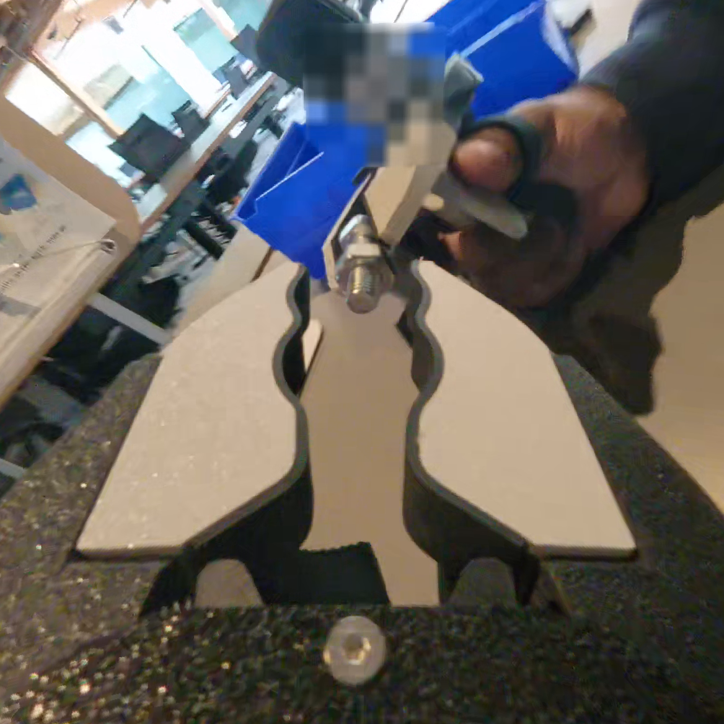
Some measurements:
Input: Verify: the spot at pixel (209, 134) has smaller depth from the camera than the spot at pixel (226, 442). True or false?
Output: false
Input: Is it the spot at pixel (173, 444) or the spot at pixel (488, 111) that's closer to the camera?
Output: The spot at pixel (173, 444) is nearer.
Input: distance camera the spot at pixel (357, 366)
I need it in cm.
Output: I'd say 35.5 cm.
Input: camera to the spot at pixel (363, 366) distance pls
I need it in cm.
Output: Estimated at 35.0 cm.
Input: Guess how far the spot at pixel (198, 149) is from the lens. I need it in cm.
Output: Roughly 249.9 cm.
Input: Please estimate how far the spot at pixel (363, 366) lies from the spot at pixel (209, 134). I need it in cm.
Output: Around 282.1 cm.
